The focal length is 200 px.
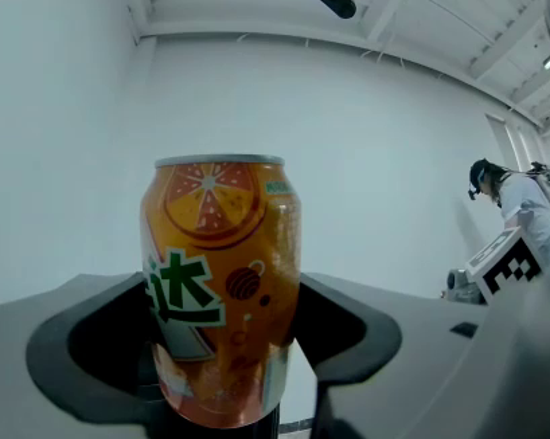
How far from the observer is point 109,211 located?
2.822 ft

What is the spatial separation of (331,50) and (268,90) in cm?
87.2

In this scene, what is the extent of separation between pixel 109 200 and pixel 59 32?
876 mm

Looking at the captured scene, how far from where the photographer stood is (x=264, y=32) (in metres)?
1.20

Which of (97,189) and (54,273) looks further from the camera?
(97,189)

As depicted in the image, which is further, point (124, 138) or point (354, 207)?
point (354, 207)

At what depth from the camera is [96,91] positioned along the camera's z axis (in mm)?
633

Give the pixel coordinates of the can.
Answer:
[219, 285]

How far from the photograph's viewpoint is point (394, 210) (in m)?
1.46

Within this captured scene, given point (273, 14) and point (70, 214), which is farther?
point (273, 14)

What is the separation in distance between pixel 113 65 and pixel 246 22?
105.5 centimetres

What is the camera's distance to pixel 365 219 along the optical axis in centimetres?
137.3

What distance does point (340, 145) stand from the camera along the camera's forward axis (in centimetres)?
137.6

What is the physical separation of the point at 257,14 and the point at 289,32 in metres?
0.31

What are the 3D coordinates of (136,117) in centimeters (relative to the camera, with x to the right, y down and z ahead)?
(-83.7, -61.0, 94.0)

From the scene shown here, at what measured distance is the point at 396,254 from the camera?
4.705ft

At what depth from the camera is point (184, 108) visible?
3.528 feet

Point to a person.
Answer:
(531, 211)

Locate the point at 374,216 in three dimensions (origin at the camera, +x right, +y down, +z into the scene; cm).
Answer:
(67.3, 0.0, 139.9)
